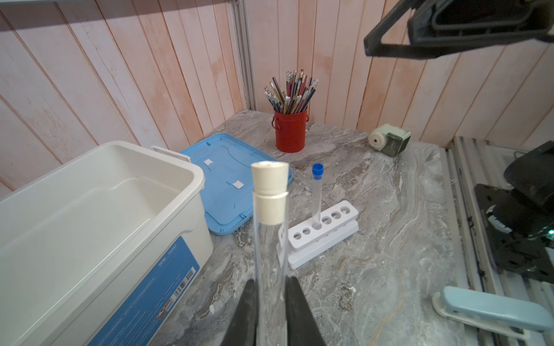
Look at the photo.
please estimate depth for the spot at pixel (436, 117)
59.3 cm.
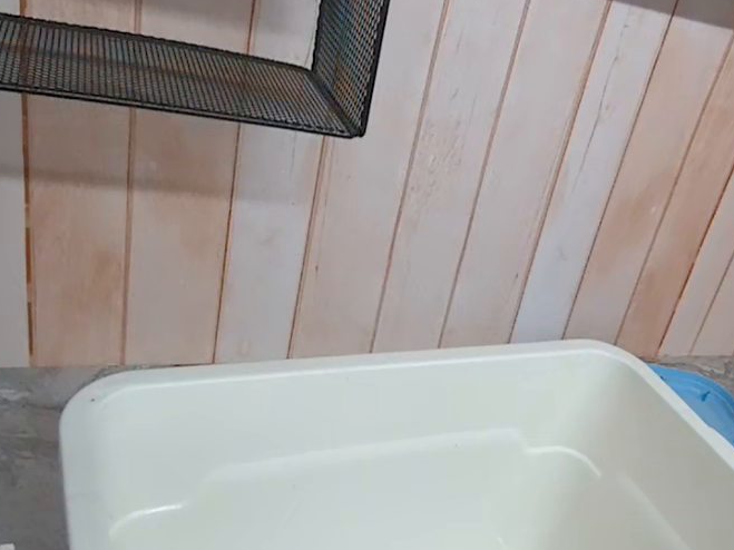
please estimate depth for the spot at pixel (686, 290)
79.3 cm.
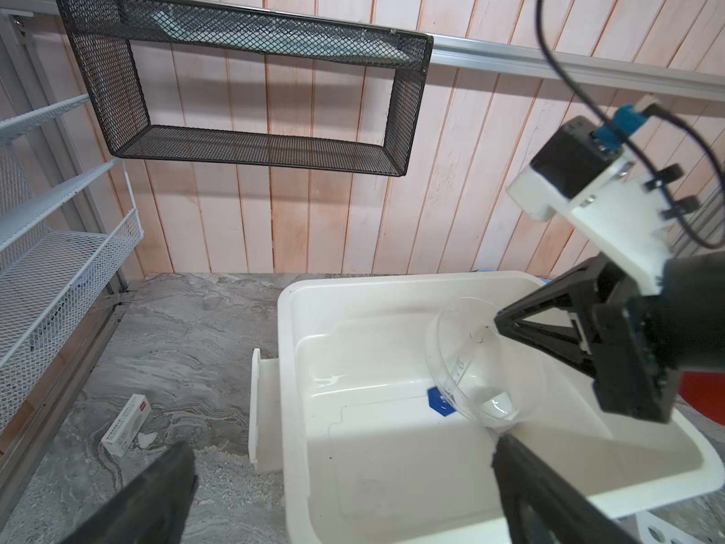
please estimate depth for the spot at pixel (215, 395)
39.3 cm.
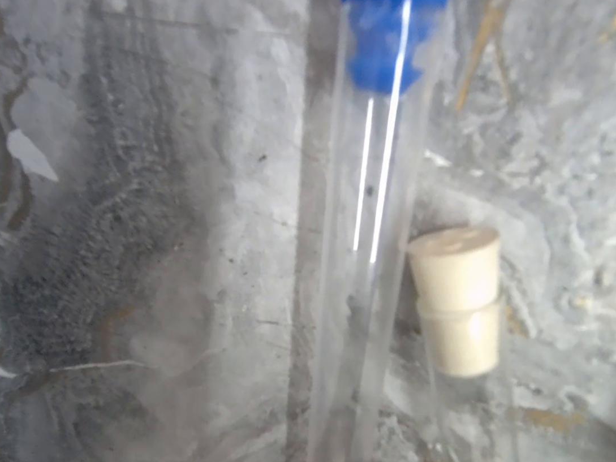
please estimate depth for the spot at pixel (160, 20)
7.5 cm.
